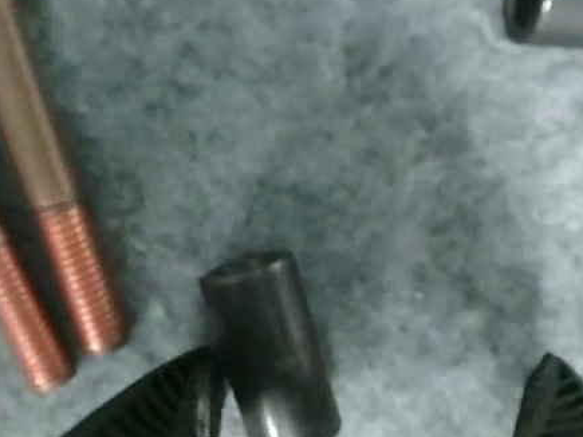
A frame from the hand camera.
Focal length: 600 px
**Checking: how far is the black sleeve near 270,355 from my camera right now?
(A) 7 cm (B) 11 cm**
B

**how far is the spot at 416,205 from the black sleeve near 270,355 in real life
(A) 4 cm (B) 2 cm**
A

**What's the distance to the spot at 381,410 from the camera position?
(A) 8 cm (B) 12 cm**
B

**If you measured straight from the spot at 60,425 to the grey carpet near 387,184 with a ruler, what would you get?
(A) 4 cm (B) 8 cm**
B

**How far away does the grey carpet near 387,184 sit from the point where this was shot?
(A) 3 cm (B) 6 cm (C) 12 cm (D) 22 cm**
C

